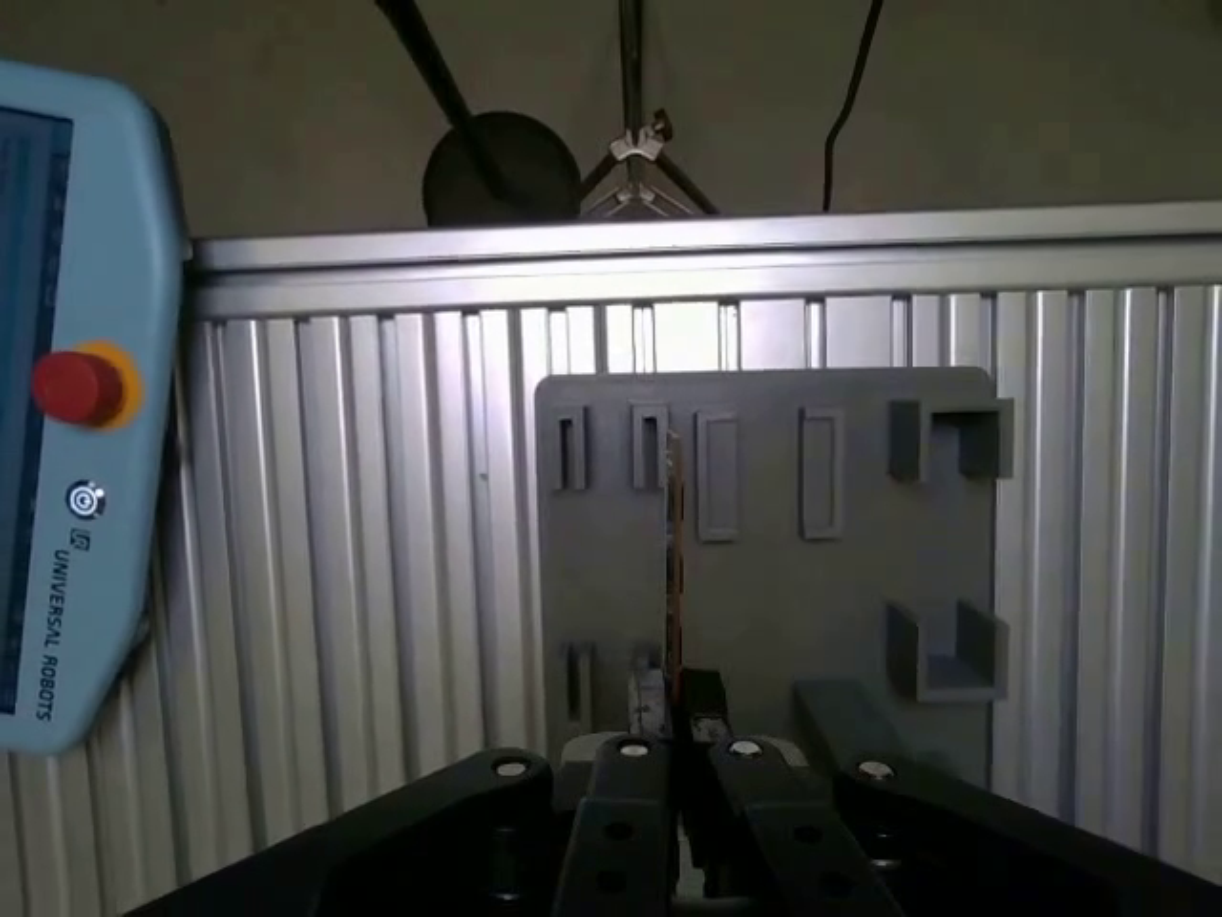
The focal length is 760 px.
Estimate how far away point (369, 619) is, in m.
0.362
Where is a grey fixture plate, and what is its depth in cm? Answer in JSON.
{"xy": [781, 575], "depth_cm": 34.6}
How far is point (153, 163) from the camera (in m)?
0.305
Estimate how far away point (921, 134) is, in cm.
118.3
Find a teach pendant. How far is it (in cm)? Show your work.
Position in the image: (79, 480)
Edge pixels: (94, 79), (94, 719)
Apparent span = 719 - 79 = 640 px
Real span ≈ 27.4 cm
Distance from the camera = focal length × real span / apparent span = 760 × 27.4 / 640 = 32.5 cm
